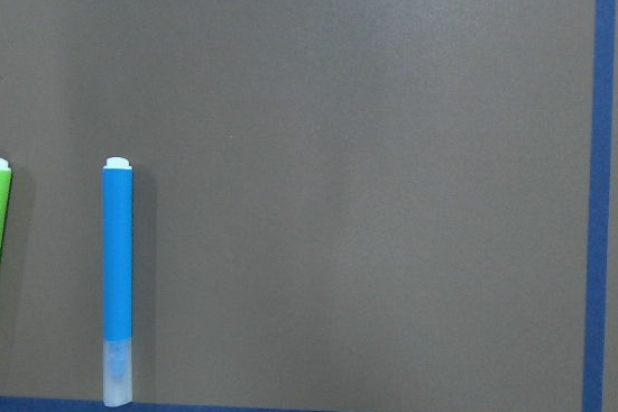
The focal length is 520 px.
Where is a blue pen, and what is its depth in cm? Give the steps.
Location: (116, 171)
Edges: (117, 157), (117, 405)
Apparent size = 405 - 157 = 248 px
True size ≈ 13.5 cm
Distance = focal length * true size / apparent size = 520 * 13.5 / 248 = 28.3 cm
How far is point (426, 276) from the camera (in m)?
0.278
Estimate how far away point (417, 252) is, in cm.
27.8
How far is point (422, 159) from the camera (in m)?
0.276
